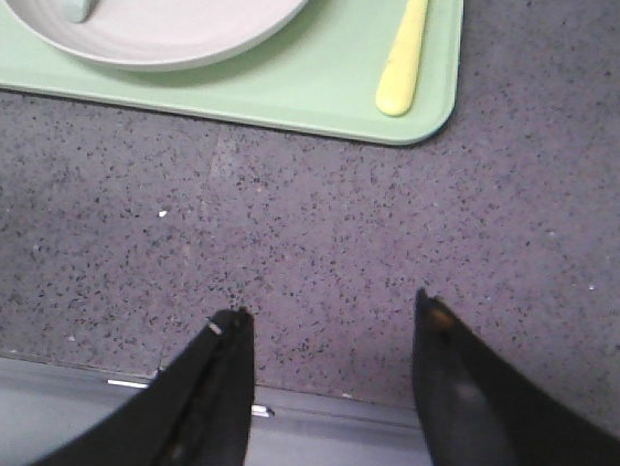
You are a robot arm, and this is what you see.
> Which half of the frame is the worse place to drop a tool that must not touch the part of the plate seen at (184,6), left or right?
left
> Seen from the camera, would moving rightward make the gripper's sideways miss of the fork seen at (395,76) worse?
no
